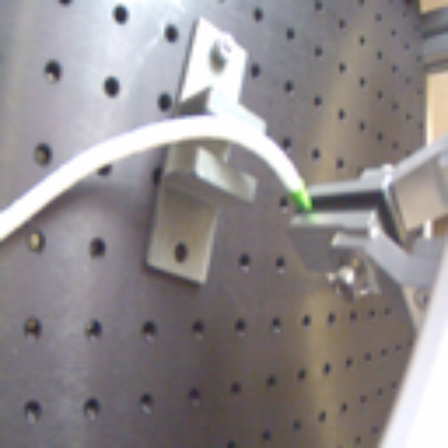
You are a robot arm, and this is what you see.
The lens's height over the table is 144 mm.
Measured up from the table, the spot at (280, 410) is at 0 mm.
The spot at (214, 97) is 29 mm above the table.
